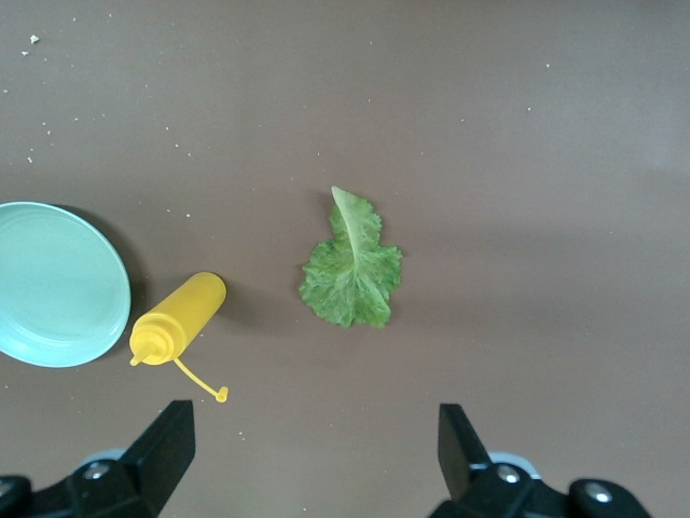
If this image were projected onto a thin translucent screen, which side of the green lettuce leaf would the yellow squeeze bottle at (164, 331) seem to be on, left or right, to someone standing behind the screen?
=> right
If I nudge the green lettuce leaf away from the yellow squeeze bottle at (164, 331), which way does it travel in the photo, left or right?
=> right
